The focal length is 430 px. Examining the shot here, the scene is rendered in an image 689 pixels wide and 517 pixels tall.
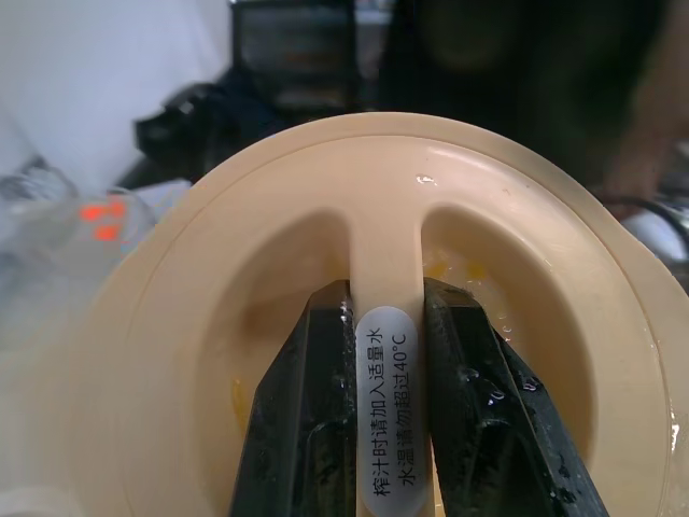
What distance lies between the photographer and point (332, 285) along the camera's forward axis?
0.300 feet

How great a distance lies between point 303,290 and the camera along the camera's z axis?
10.6cm

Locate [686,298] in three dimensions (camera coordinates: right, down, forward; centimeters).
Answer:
(8.0, 0.9, 9.8)

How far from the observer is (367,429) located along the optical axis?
7.6cm

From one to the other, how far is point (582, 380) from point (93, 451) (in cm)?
10.3

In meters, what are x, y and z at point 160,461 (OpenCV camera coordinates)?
(-0.036, 0.040, 0.083)

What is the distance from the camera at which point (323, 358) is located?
6.7 centimetres

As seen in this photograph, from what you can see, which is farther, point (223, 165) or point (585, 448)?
point (223, 165)

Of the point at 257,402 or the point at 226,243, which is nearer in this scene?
the point at 257,402

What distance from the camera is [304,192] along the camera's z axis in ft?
0.335

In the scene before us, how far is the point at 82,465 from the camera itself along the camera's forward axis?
0.284 feet

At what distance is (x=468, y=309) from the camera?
0.077m

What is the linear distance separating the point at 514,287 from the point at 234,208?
7.0 cm

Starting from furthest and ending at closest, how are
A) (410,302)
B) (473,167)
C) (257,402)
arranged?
(473,167), (410,302), (257,402)

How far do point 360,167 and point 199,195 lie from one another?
4.0 cm

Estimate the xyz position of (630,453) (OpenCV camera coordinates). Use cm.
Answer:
(5.7, 3.9, 8.3)

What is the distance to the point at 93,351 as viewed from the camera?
0.308 ft

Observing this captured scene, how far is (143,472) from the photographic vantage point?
0.272 ft

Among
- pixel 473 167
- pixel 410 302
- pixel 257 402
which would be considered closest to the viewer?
pixel 257 402

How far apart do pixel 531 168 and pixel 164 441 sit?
0.107 m

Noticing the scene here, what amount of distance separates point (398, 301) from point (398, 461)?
30mm

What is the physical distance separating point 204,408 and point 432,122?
8.9 cm
